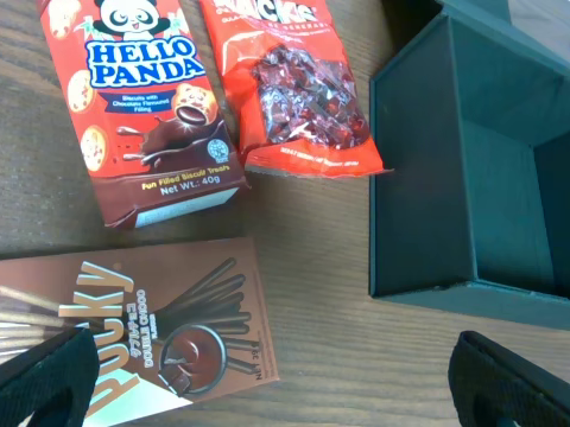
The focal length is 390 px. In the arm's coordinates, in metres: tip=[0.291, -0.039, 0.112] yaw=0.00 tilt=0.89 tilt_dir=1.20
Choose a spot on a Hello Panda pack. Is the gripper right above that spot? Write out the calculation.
Hello Panda pack: pixel (158, 152)
Spot straight below the gripper: (183, 352)
Gap right in the image ≈ -0.024 m
Gap up in the image ≈ 0.091 m
Image right, in the arm's axes = (cos(yaw), sin(yaw)) = (cos(0.00), sin(0.00)) = (1.000, 0.000)
Image up, in the arm's axes = (-sin(yaw), cos(yaw)) = (0.000, 1.000)
Move = gap right × image right + gap up × image up = -0.024 × (1.000, 0.000) + 0.091 × (0.000, 1.000) = (-0.024, 0.091) m
Goal = tip + move = (0.291, -0.039) + (-0.024, 0.091) = (0.267, 0.052) m
Distance to move = √((-0.024)² + 0.091²) = 0.094 m
Lined up (within 0.02 m)? 0.094 ≥ 0.02, so no
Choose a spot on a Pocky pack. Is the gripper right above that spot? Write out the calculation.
Pocky pack: pixel (166, 300)
Spot straight below the gripper: (183, 352)
Gap right in the image ≈ -0.010 m
Gap up in the image ≈ 0.023 m
Image right, in the arm's axes = (cos(yaw), sin(yaw)) = (cos(0.00), sin(0.00)) = (1.000, 0.000)
Image up, in the arm's axes = (-sin(yaw), cos(yaw)) = (0.000, 1.000)
Move = gap right × image right + gap up × image up = -0.010 × (1.000, 0.000) + 0.023 × (0.000, 1.000) = (-0.010, 0.023) m
Goal = tip + move = (0.291, -0.039) + (-0.010, 0.023) = (0.281, -0.016) m
Distance to move = √((-0.010)² + 0.023²) = 0.025 m
Lined up (within 0.02 m)? 0.025 ≥ 0.02, so no
